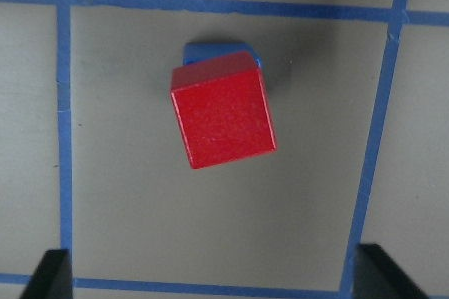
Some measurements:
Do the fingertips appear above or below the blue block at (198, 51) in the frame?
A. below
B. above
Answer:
A.
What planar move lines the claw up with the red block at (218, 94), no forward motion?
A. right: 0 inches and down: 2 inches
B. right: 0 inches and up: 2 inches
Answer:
B.
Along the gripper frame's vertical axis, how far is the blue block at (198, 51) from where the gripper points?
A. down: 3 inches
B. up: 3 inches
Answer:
B.
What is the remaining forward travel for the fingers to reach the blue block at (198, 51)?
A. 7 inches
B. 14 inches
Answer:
A.
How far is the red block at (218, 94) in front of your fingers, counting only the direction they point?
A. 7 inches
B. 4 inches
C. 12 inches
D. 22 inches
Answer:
B.
